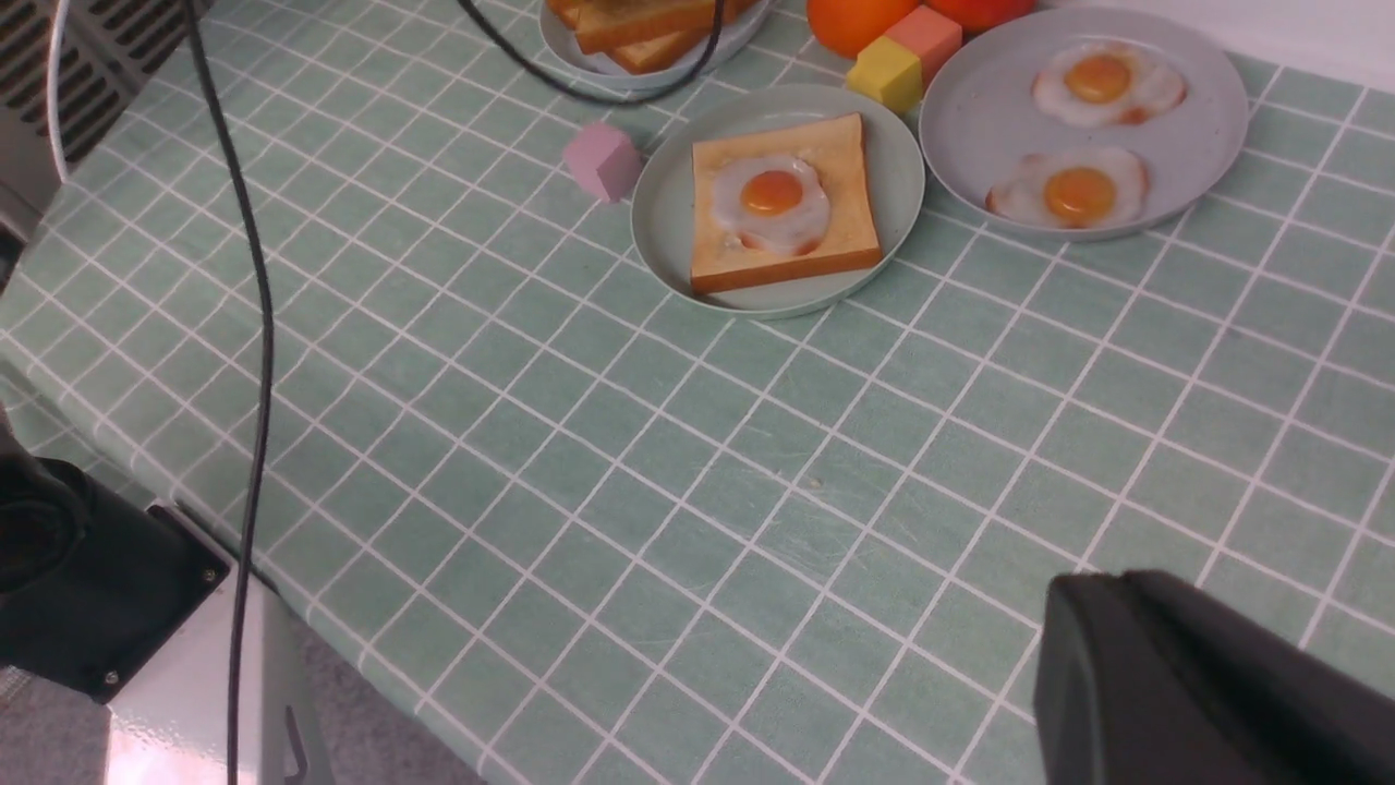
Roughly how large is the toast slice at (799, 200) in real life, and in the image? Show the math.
Real size: about 10.9 cm
Edge pixels: (694, 218), (867, 189)
Size in the image = sqrt((867 - 694)^2 + (218 - 189)^2) = 175 px
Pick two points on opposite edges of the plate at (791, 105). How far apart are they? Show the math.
Real size: about 18.5 cm
Edge pixels: (641, 258), (917, 147)
Size in the image = sqrt((917 - 641)^2 + (258 - 147)^2) = 297 px
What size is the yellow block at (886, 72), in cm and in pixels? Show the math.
Real size: about 4.8 cm
Edge pixels: (858, 58), (923, 91)
Size in the image = sqrt((923 - 858)^2 + (91 - 58)^2) = 73 px
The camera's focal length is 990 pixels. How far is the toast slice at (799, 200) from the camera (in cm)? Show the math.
Depth = focal length * real size / size in the image = 990 * 10.9 / 175 = 61.7 cm
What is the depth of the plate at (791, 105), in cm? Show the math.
Depth = focal length * real size / size in the image = 990 * 18.5 / 297 = 61.7 cm
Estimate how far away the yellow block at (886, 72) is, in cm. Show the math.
Depth = focal length * real size / size in the image = 990 * 4.8 / 73 = 65.1 cm
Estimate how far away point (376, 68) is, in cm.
82.2
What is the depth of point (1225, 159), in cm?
56.4
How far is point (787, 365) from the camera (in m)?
0.575
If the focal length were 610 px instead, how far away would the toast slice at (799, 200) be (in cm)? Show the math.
Depth = focal length * real size / size in the image = 610 * 10.9 / 175 = 38.0 cm
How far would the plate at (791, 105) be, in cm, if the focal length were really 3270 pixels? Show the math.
Depth = focal length * real size / size in the image = 3270 * 18.5 / 297 = 203.7 cm
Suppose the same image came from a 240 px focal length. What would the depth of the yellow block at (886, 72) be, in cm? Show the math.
Depth = focal length * real size / size in the image = 240 * 4.8 / 73 = 15.8 cm
